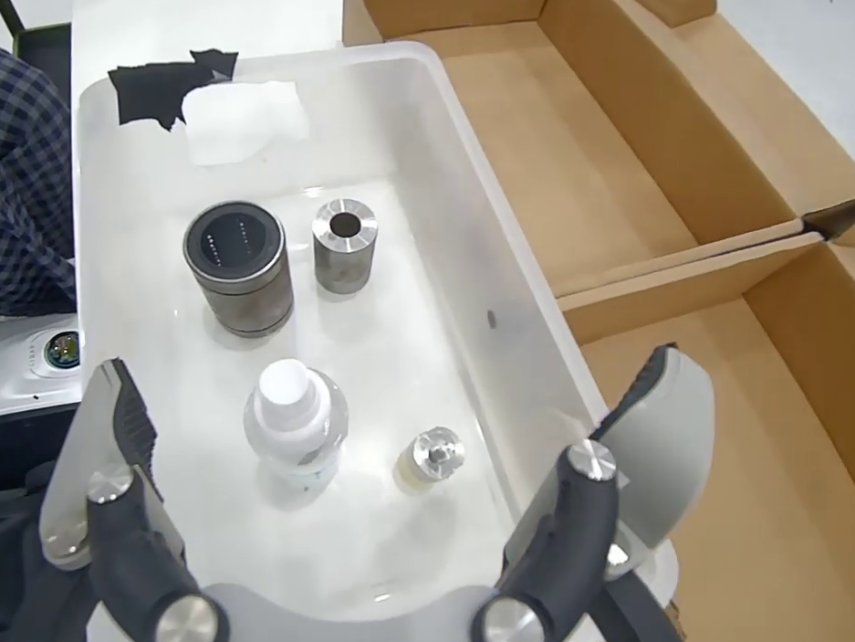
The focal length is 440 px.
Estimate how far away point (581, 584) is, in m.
0.067
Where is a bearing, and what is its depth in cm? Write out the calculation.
Location: (236, 269)
Edge pixels: (201, 290), (286, 247)
Size in the image = √((286 − 201)² + (290 − 247)²) = 95 px
Actual size ≈ 4.6 cm
Depth = focal length × actual size ÷ size in the image = 440 × 4.6 ÷ 95 = 21.3 cm
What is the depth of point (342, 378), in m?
0.268
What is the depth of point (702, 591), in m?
0.229
